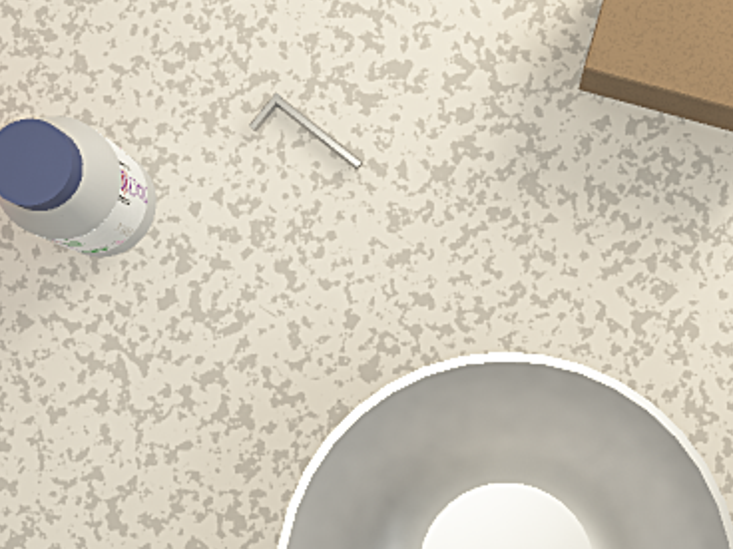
How far apart, point to point, are the hex key at pixel (303, 124) and the spot at (674, 259)? No need to be exact.
=> Straight line: 156mm.
distance camera the spot at (726, 48)
No need to be exact.
=> I'd estimate 543mm.
depth from camera for the hex key at pixel (303, 124)
No need to be exact.
=> It's roughly 588mm from the lens.
Give the 3D distance separating the spot at (355, 239) and the bottle at pixel (70, 185). No need to be exact.
=> It's about 124mm.
